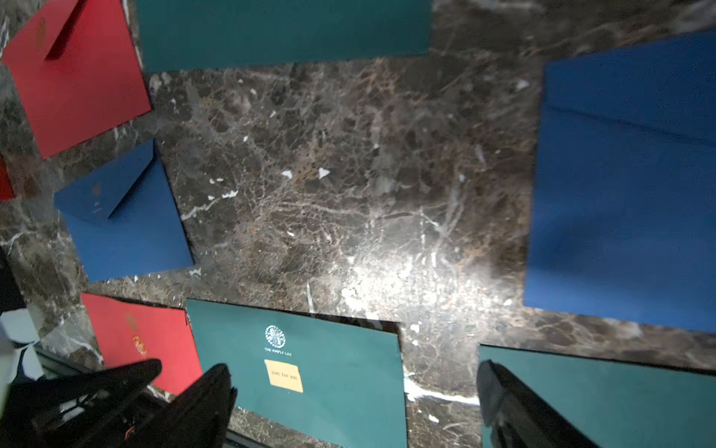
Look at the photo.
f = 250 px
- If a tag for the gripper must sit beside it facing the dark green envelope seen at 630,405, should it go on the gripper's right or left side?
- Right.
- Cropping slivers off the image's upper edge, which object is lost sooner, the red envelope seen at 71,56 or the dark green envelope seen at 630,405?
- The red envelope.
- Rebuilding this photo as paper cutout layers, should the red envelope seen at 71,56 be placed in front of the dark green envelope seen at 630,405?
- No.
- If you stuck a marker halfway between the dark green envelope seen at 630,405 and the red envelope seen at 71,56, which side of the marker would the dark green envelope seen at 630,405 be on, right or left?
- Right.
- If this photo were rotated 180 degrees, which would then sit nearer the bottom edge, the dark green envelope seen at 630,405 or the red envelope seen at 71,56?
- The red envelope.
- Would it be accurate to say the dark green envelope seen at 630,405 is farther from the camera than the red envelope seen at 71,56?
- No.
